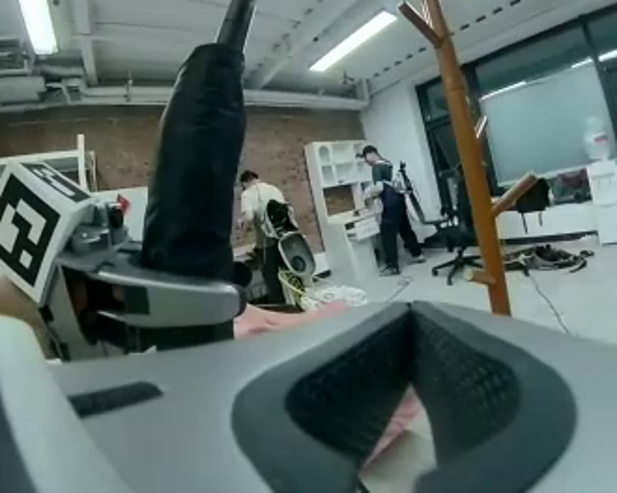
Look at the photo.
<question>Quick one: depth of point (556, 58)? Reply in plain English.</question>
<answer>The camera sees point (556, 58) at a depth of 1.76 m.</answer>
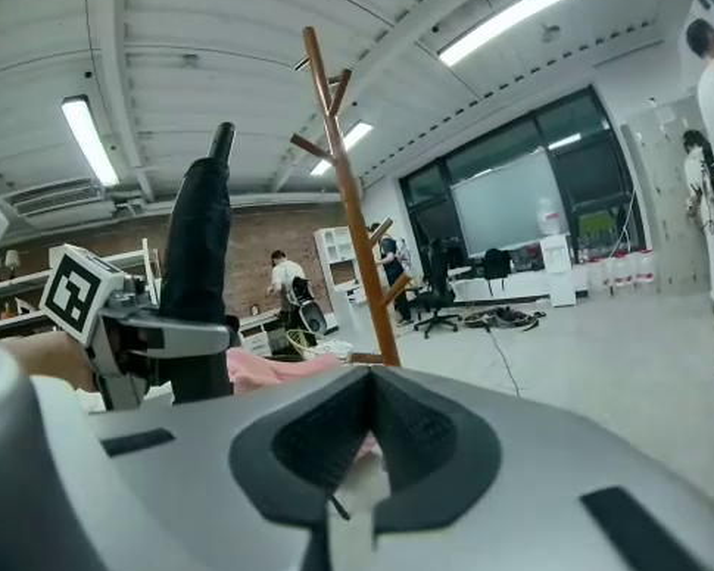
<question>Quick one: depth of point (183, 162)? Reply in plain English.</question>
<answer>The camera sees point (183, 162) at a depth of 1.98 m.</answer>
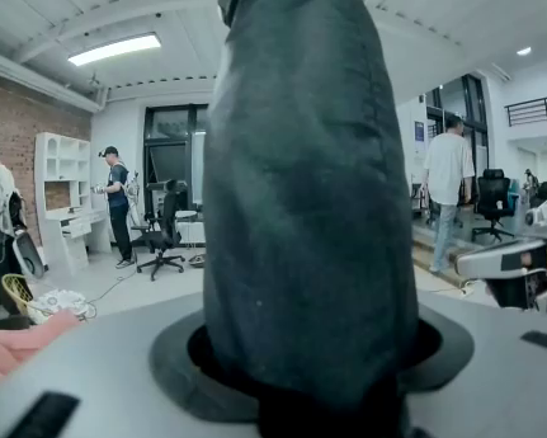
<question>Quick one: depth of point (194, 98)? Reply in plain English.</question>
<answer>The camera sees point (194, 98) at a depth of 2.73 m.</answer>
